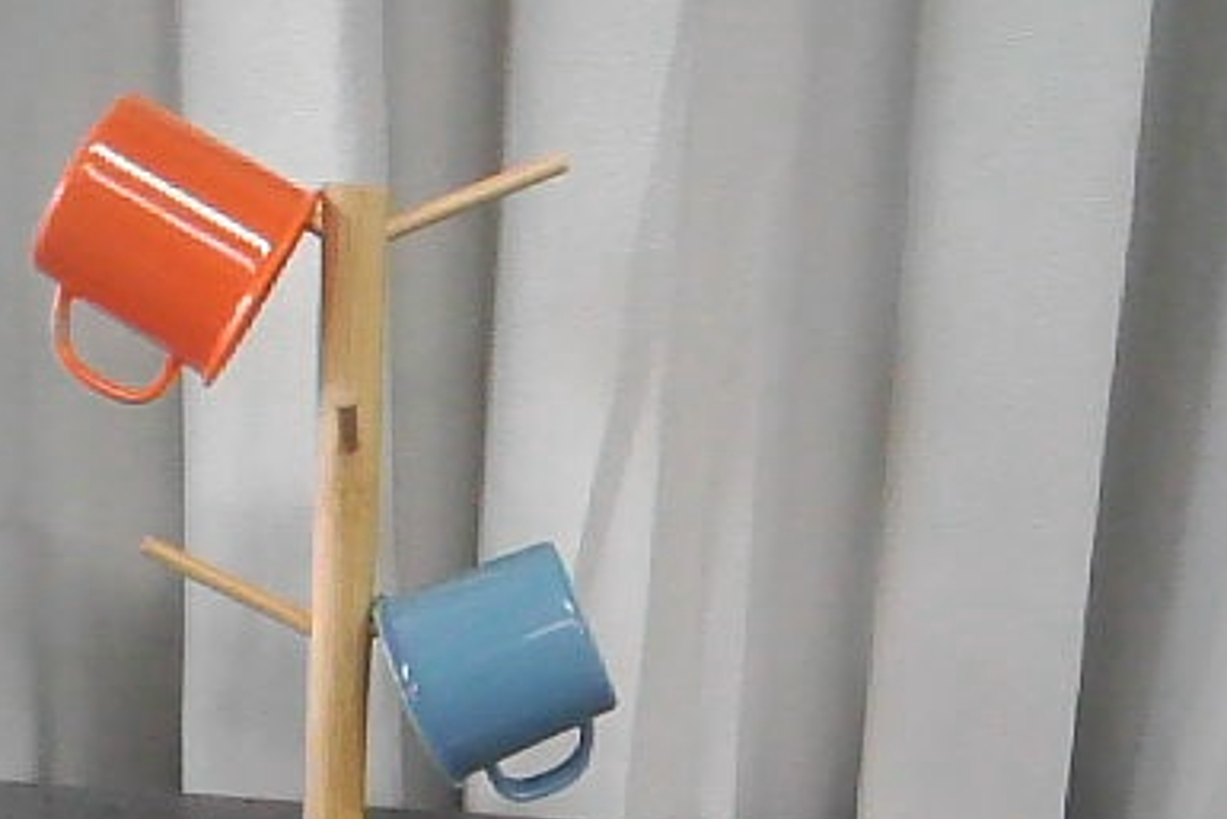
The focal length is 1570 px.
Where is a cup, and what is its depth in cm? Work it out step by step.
Pixel: (170, 227)
Opposite edges: (49, 205), (253, 317)
Apparent span = √((253 − 49)² + (317 − 205)²) = 233 px
Real span ≈ 6.9 cm
Distance = focal length × real span ÷ apparent span = 1570 × 6.9 ÷ 233 = 46.5 cm
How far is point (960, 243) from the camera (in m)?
0.651
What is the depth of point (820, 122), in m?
0.655
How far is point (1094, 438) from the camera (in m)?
0.665
